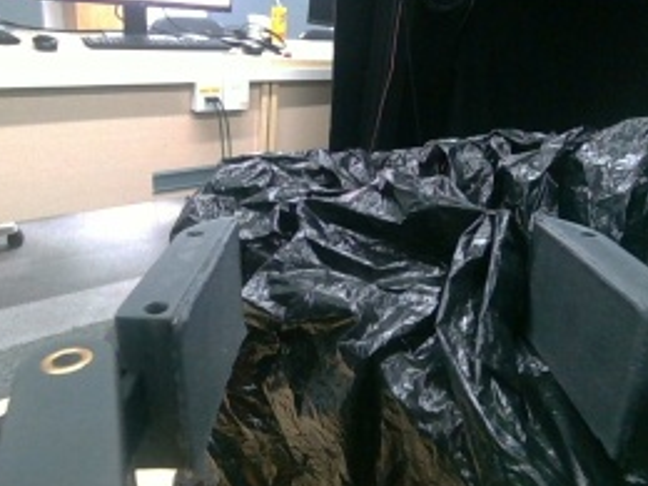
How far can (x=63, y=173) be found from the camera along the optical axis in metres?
1.417

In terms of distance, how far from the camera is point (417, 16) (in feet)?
4.687

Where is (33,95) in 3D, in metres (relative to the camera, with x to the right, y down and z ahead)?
(-0.699, -0.354, 1.293)

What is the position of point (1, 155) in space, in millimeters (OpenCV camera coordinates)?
(-786, -213, 1314)

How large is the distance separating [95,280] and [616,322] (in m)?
1.853

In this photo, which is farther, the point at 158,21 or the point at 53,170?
the point at 158,21

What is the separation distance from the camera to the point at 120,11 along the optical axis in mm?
1730

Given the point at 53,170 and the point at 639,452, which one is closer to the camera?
the point at 639,452

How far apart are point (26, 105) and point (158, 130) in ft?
1.097

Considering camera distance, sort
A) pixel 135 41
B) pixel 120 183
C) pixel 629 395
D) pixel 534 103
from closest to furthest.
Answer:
1. pixel 629 395
2. pixel 534 103
3. pixel 120 183
4. pixel 135 41

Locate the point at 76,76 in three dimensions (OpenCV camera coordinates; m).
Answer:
(-0.609, -0.411, 1.319)

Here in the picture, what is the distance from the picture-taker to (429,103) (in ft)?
5.104

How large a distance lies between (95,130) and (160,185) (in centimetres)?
24.9

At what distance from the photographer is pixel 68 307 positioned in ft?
5.298

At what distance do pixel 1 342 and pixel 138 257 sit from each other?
54.9cm

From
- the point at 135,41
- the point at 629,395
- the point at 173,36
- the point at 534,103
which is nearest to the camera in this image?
the point at 629,395

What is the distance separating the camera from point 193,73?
148.4 cm

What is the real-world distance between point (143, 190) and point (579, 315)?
159.5cm

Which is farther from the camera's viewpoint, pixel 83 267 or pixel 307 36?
pixel 307 36

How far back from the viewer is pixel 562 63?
1301 millimetres

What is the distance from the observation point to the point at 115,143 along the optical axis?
4.787ft

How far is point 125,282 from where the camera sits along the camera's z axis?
1.762 metres
